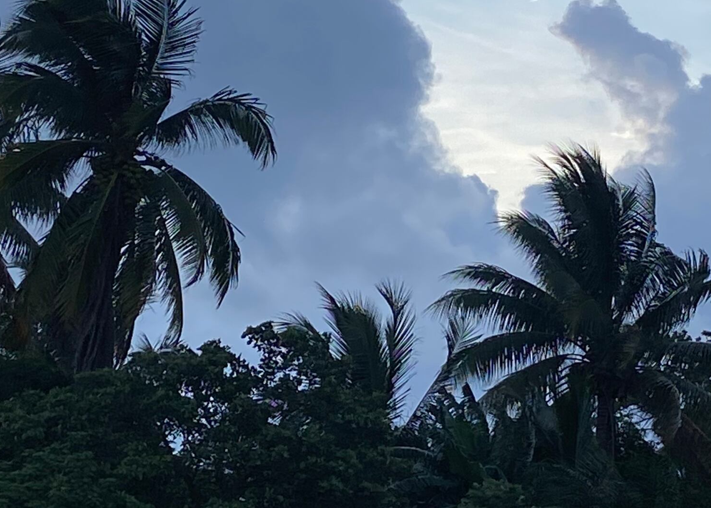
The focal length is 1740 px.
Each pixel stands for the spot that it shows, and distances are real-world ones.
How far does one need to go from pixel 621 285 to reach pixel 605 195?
92.8 inches

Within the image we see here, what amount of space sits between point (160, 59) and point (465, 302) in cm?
1011

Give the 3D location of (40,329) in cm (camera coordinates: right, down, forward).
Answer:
(-856, 205, 4728)

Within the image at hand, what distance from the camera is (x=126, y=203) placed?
43.5m

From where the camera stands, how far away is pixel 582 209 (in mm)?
43090

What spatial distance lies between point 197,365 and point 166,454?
2.24 meters

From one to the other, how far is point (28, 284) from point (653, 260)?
15.2 meters

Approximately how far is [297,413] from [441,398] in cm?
756

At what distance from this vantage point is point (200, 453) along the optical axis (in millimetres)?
40678

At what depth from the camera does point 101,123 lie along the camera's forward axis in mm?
44464

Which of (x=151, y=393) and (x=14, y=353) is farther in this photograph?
(x=14, y=353)

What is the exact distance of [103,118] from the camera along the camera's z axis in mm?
44562

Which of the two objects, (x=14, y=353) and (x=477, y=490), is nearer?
(x=477, y=490)

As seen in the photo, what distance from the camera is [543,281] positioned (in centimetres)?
4253

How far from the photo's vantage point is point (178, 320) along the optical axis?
43473 mm

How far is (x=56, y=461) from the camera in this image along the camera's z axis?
38.8 metres

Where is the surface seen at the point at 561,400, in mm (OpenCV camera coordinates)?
(5088, 3612, 42832)

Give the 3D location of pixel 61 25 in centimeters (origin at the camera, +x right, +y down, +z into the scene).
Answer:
(-746, -579, 4427)

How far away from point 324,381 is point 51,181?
870 cm

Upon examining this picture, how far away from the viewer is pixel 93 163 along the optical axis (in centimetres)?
4389
